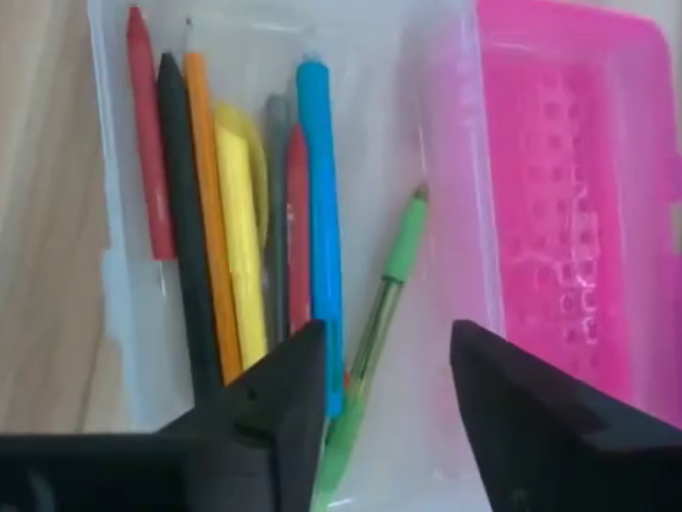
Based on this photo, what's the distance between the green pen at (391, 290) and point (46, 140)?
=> 5.2 inches
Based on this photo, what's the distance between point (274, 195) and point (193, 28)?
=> 2.6 inches
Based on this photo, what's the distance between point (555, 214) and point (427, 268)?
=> 3.6 inches
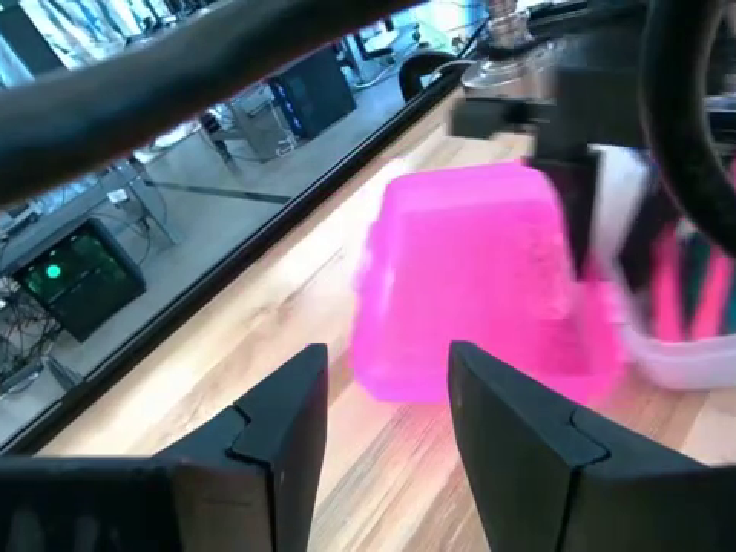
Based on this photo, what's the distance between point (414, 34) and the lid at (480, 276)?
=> 173.7 inches
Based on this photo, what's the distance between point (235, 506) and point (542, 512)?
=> 1.6 inches
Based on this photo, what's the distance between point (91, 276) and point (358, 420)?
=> 109.5 inches
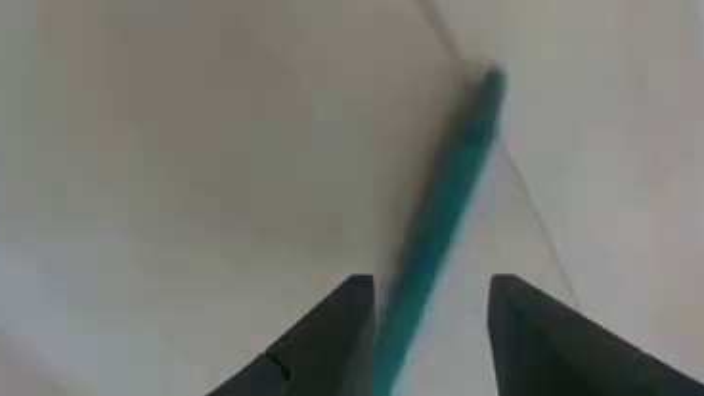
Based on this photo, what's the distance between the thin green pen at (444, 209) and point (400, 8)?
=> 1.5 inches
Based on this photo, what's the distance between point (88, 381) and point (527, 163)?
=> 3.7 inches
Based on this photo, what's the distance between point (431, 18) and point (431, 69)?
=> 0.3 inches
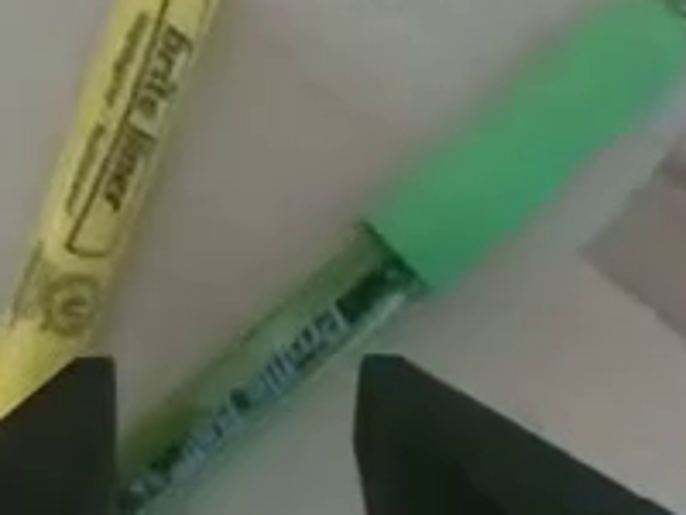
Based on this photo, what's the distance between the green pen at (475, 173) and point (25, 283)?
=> 1.8 inches
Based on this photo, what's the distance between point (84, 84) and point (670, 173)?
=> 2.4 inches
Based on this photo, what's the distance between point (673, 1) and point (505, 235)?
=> 1.1 inches
